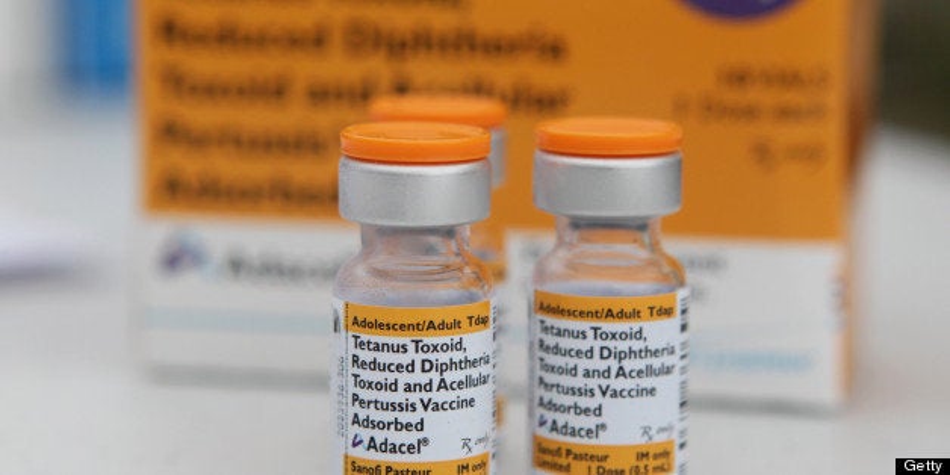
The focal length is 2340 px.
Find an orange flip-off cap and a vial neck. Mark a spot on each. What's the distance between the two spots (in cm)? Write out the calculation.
Orange flip-off cap: at (608, 136), depth ~ 21.0 cm
Vial neck: at (610, 232), depth ~ 21.9 cm
Difference across the image ~ 0.9 cm
Depth difference = 21.9 - 21.0 = 0.9 cm
Distance = sqrt(difference across the image**2 + depth difference**2) = sqrt(0.9**2 + 0.9**2) = 1.3 cm
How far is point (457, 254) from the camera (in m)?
0.212
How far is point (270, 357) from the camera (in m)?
0.266
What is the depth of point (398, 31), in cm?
25.6
